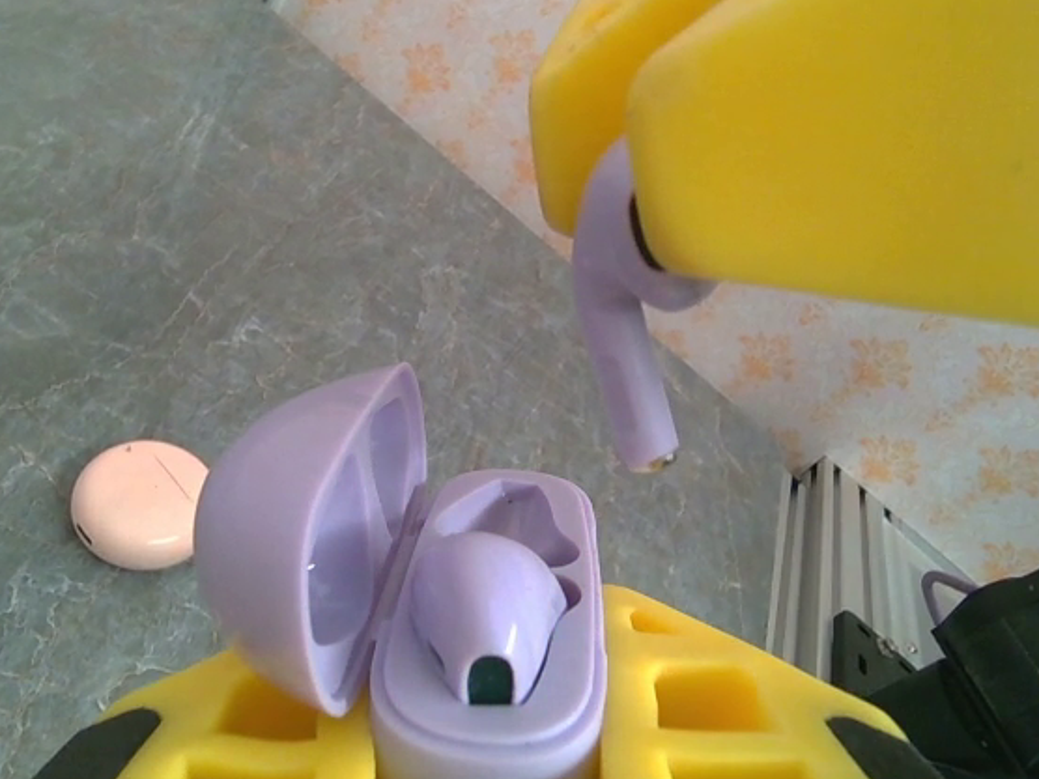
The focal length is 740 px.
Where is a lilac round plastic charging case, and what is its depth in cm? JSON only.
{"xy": [492, 742], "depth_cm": 5.5}
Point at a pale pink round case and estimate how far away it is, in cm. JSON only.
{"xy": [133, 505], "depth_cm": 25.1}
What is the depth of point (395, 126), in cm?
66.1
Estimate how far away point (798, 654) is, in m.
0.460
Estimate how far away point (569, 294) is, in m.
0.620
